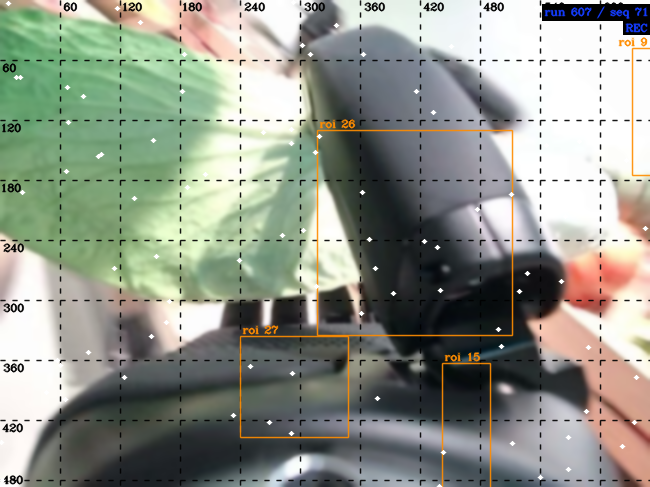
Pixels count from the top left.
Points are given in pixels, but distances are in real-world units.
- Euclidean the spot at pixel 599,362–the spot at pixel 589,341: 1.1 inches.
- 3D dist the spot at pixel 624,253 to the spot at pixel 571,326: 5.7 inches.
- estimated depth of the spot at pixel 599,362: 15.0 inches.
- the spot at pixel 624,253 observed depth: 17.1 inches.
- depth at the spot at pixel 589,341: 15.2 inches.
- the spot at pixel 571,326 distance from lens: 15.7 inches.
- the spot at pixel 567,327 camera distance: 15.8 inches.
